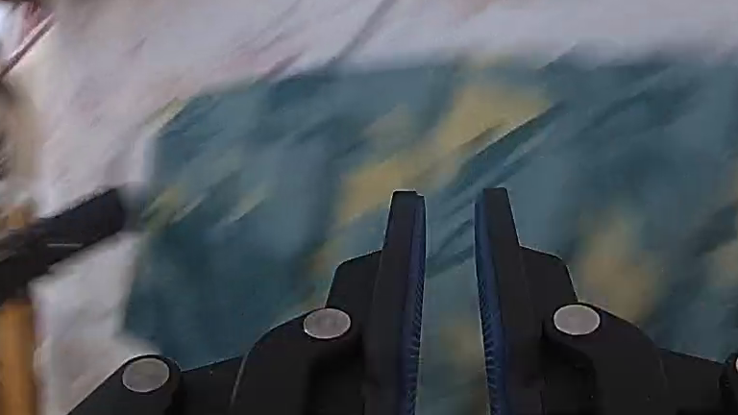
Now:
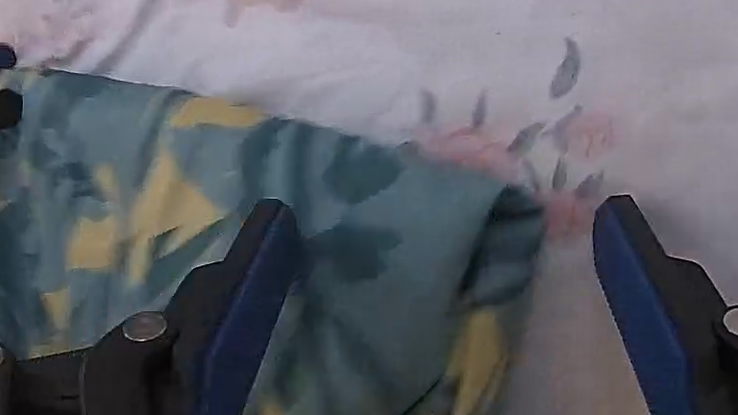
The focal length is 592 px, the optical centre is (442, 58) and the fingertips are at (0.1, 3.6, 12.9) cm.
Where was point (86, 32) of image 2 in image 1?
[287, 54]
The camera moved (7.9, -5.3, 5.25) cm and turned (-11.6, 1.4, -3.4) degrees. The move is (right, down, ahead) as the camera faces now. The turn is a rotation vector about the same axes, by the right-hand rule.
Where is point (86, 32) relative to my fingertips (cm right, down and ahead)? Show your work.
In image 1: (287, 54)
Lens distortion: too large to triangulate
Depth ~ 24.1 cm
Right of the camera ~ -16.7 cm
Down from the camera ~ -1.2 cm
Offset = (right, down, depth) - fingertips = (-16.7, -1.2, 24.1) - (0.1, 3.6, 12.9) = (-16.8, -4.8, 11.2) cm
Would closing now pinch that exact spot? no
